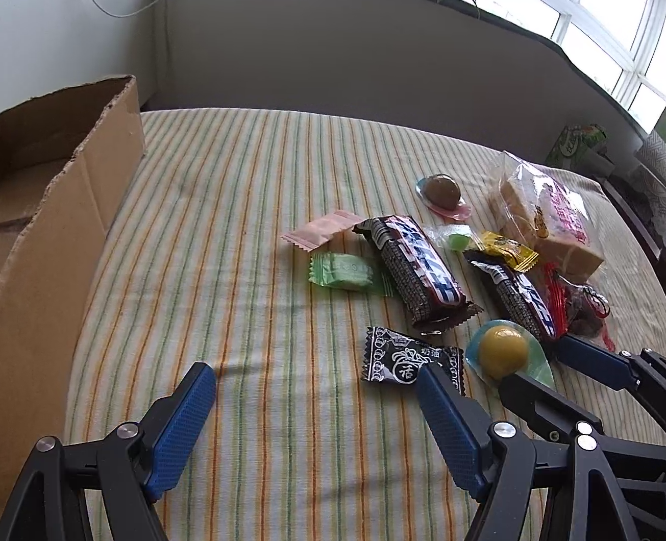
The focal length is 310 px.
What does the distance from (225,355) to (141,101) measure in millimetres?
653

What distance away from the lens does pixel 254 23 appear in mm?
471

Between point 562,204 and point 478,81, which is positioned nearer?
point 562,204

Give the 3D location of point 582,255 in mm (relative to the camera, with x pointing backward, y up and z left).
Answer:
(-189, 14, -196)

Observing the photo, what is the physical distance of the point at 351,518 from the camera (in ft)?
0.293

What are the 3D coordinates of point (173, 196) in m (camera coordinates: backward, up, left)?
(-0.174, 0.047, 0.099)

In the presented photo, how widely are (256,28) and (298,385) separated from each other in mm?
659

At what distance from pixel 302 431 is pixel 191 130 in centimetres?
23.4

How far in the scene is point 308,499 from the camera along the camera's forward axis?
0.300 ft

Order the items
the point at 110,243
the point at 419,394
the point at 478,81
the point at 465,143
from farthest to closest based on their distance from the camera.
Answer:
the point at 478,81 > the point at 465,143 > the point at 110,243 > the point at 419,394

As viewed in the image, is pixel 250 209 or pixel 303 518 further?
pixel 250 209

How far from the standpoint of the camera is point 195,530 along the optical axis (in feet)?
0.244

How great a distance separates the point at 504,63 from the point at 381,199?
0.680 m

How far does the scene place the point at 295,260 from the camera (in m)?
0.160

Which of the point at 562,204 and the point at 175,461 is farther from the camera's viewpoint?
the point at 562,204

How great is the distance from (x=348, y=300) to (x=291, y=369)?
4.6cm

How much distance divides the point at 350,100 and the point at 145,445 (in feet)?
2.358

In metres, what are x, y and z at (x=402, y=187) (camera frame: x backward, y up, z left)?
(-0.220, 0.060, -0.051)

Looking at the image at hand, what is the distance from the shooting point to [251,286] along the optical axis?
0.145 meters

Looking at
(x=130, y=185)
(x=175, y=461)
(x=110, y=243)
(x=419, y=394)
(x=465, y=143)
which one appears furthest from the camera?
(x=465, y=143)

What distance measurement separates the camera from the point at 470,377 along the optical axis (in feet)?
0.446

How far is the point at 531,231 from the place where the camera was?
0.179 meters

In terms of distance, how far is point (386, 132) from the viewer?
0.882 ft
